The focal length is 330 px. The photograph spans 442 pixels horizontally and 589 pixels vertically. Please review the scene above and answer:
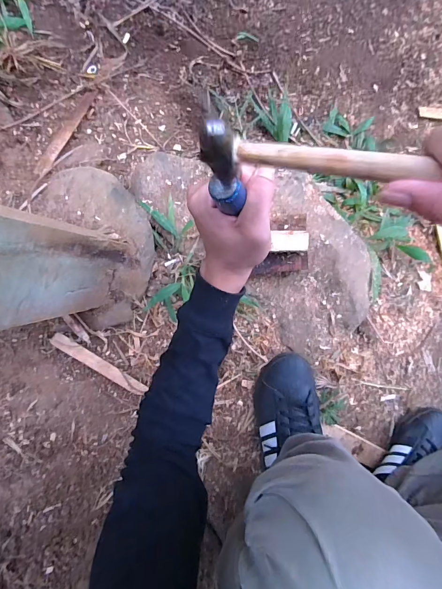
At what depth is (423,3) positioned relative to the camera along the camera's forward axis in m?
0.84

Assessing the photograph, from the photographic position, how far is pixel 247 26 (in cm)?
71.2

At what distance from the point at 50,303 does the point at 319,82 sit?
72.6 cm

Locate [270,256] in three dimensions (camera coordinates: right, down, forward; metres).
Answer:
(0.074, -0.056, 0.492)

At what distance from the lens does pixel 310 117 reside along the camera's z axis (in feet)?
2.39

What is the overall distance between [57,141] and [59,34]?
235 mm

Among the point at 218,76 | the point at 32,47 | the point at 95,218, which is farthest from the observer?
the point at 218,76

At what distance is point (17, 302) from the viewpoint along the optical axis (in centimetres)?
28.3

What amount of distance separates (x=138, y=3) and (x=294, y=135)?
15.66 inches

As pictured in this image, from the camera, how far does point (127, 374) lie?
53.2 cm

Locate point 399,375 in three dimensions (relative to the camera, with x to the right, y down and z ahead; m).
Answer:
(0.359, 0.164, 0.674)

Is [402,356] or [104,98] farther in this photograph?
[402,356]

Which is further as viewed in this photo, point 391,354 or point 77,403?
point 391,354

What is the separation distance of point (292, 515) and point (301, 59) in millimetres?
848

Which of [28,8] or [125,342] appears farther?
[28,8]

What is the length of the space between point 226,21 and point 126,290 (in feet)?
2.05

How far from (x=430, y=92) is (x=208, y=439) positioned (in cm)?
93.8

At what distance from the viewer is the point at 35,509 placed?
50.1 centimetres

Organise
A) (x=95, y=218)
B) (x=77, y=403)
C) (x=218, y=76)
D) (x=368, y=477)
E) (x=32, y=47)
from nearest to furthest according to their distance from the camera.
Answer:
(x=368, y=477), (x=95, y=218), (x=77, y=403), (x=32, y=47), (x=218, y=76)

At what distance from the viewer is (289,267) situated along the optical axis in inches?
19.53

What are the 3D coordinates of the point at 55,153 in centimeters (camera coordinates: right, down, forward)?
(-26.7, -22.8, 54.0)

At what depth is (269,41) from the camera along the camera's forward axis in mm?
721

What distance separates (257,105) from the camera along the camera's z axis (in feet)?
2.26
